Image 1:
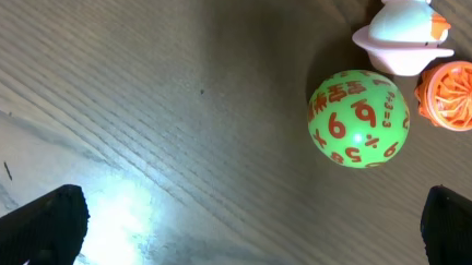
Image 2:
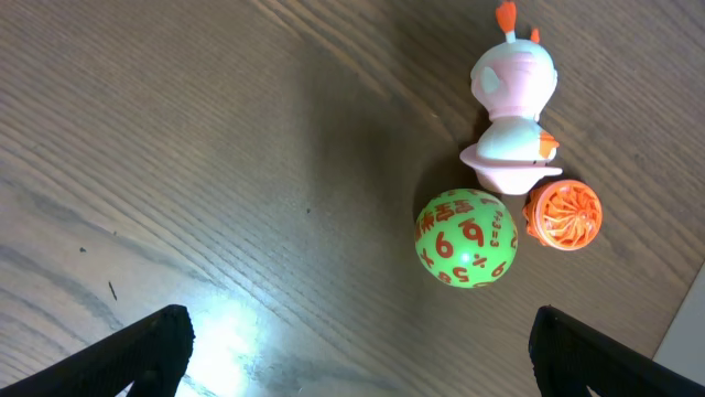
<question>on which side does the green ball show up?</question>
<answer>right</answer>
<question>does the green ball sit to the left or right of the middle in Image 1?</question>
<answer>right</answer>
